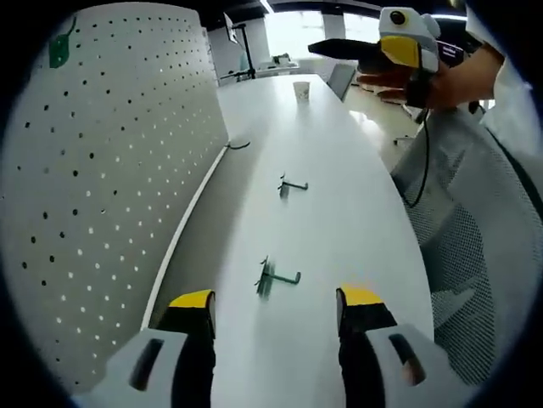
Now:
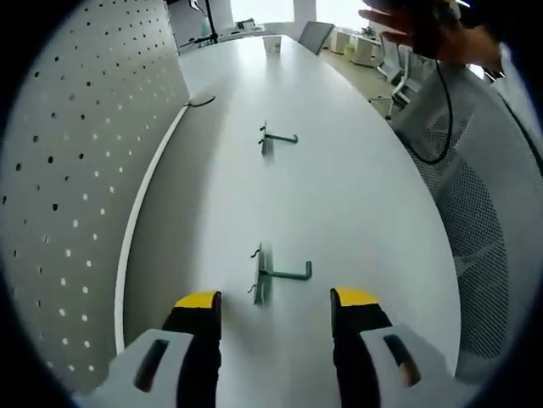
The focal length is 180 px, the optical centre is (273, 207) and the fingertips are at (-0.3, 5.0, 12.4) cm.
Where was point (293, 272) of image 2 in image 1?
[287, 277]
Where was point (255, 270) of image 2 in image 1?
[261, 272]
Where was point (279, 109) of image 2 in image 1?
[300, 158]
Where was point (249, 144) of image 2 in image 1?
[272, 188]
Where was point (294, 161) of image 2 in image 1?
[303, 203]
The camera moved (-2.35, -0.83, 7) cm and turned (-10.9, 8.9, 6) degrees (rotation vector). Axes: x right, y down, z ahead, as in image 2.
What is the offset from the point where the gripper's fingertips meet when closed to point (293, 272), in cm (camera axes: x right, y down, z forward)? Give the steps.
Same point in image 1: (287, 277)
Lens distortion: too large to triangulate
Depth: about 13.0 cm
Right of the camera: about 1.5 cm
Down from the camera: about 4.9 cm
From the fingertips = (right, down, depth) - fingertips = (1.5, 4.9, 13.0) - (-0.3, 5.0, 12.4) = (1.8, -0.1, 0.6) cm
Between the fingers? maybe
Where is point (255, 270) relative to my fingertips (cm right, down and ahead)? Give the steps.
Same point in image 1: (261, 272)
Lens distortion: too large to triangulate
Depth: about 13.3 cm
Right of the camera: about -1.4 cm
Down from the camera: about 4.8 cm
From the fingertips = (right, down, depth) - fingertips = (-1.4, 4.8, 13.3) - (-0.3, 5.0, 12.4) = (-1.1, -0.2, 0.9) cm
Between the fingers? maybe
